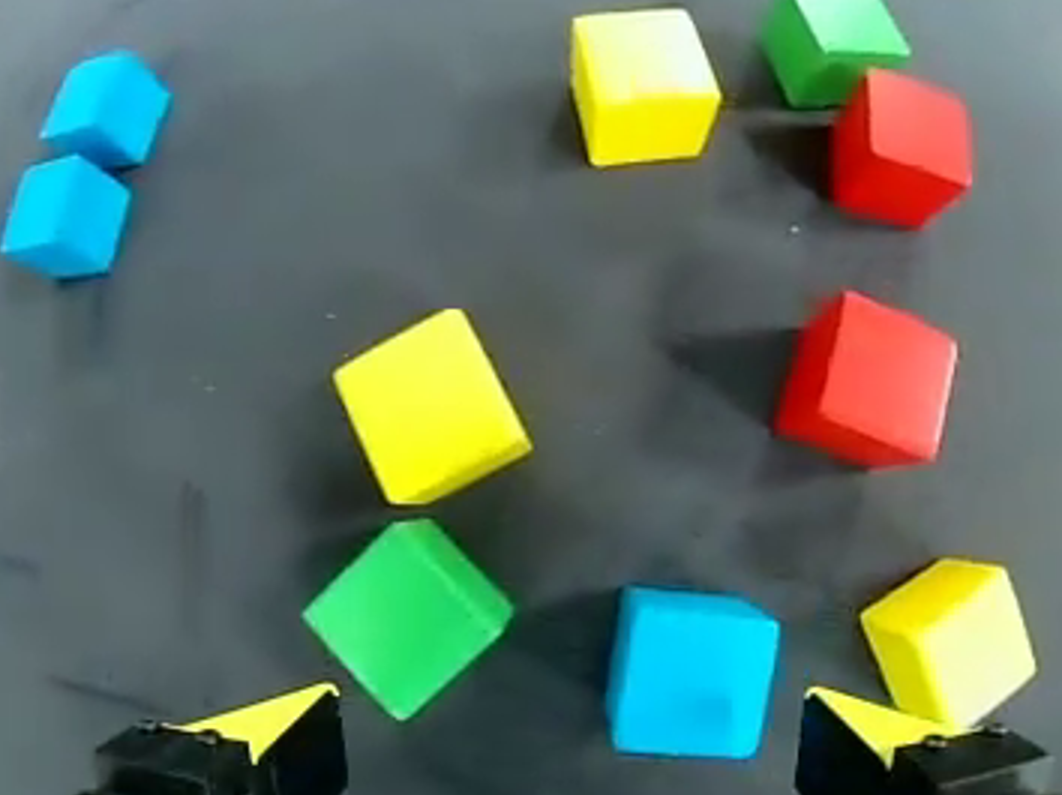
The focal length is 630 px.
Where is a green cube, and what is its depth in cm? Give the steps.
Location: (409, 610)
Edges: (354, 561), (460, 667)
Apparent size = sqrt((460 - 354)^2 + (667 - 561)^2) = 150 px
Physical size ≈ 3.0 cm
Depth = focal length * physical size / apparent size = 630 * 3.0 / 150 = 12.6 cm
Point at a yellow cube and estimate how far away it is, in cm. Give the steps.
Location: (430, 409)
Edges: (392, 337), (465, 484)
Apparent size = sqrt((465 - 392)^2 + (484 - 337)^2) = 164 px
Physical size ≈ 3.4 cm
Depth = focal length * physical size / apparent size = 630 * 3.4 / 164 = 13.1 cm
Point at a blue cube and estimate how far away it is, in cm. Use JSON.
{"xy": [697, 655], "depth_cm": 11.7}
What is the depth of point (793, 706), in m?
0.145
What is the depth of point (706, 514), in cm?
14.9
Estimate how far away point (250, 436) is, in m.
0.153
